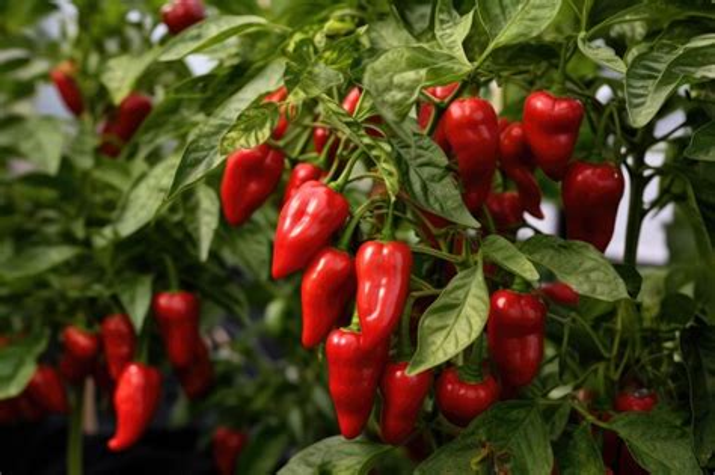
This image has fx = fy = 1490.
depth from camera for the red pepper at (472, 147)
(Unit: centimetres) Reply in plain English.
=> 110.6 cm.
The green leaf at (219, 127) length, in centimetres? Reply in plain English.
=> Somewhere around 13.2 cm.
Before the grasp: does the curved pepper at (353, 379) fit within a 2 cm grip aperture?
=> no
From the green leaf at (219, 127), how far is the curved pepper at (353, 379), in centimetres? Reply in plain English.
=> Around 22.1 cm, point to point.
